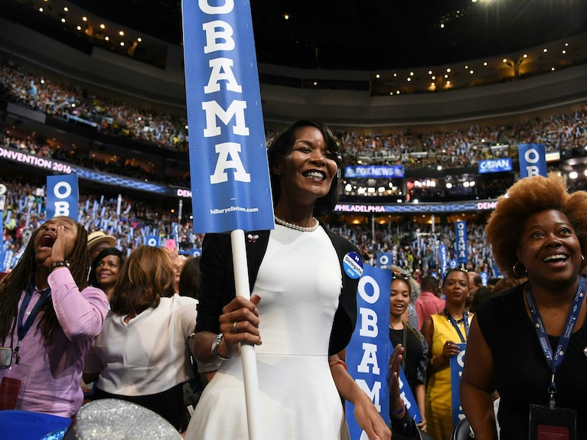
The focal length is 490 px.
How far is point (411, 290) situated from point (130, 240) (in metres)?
17.7

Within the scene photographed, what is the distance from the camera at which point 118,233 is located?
20.5 meters

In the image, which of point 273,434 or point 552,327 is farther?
point 552,327

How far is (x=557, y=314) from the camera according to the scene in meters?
1.88

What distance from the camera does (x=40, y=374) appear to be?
2075mm

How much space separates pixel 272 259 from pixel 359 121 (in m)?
36.0

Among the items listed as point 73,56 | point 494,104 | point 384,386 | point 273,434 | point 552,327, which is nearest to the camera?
point 273,434

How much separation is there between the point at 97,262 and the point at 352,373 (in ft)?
6.31

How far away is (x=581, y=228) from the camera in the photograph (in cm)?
205

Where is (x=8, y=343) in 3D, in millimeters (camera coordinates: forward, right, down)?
(2128, -1251, 540)

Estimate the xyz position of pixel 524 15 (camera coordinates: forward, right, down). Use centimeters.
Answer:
(3049, 1421, -1257)

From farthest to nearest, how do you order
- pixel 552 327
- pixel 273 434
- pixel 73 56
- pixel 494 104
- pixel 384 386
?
1. pixel 494 104
2. pixel 73 56
3. pixel 384 386
4. pixel 552 327
5. pixel 273 434

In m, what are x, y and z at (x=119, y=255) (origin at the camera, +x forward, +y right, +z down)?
(3.45, -1.23, 0.25)

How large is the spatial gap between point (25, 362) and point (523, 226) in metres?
2.20

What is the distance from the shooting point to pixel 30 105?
23011 millimetres

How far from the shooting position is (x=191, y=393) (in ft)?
9.45

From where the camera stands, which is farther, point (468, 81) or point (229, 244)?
point (468, 81)

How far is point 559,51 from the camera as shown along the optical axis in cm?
3159

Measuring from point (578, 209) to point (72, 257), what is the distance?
7.37 ft

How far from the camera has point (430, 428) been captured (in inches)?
145

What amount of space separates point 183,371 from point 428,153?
110 feet

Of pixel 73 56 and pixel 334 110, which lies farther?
pixel 334 110

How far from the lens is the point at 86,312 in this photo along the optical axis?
207 cm
